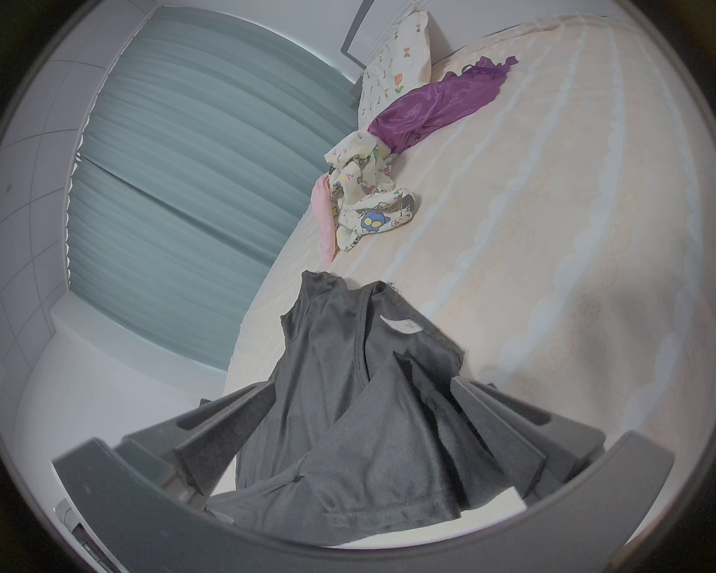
Q: I'd like the distance from the camera to the spot at x=435, y=287. Measure in cm. Digits only.
A: 16.3
Q: Find the depth of the spot at x=319, y=434. Measure in cm. Digits only.
A: 17.7
Q: Where along the depth axis is the spot at x=265, y=253, counting from the camera (cm)? Digits only.
A: 159.3
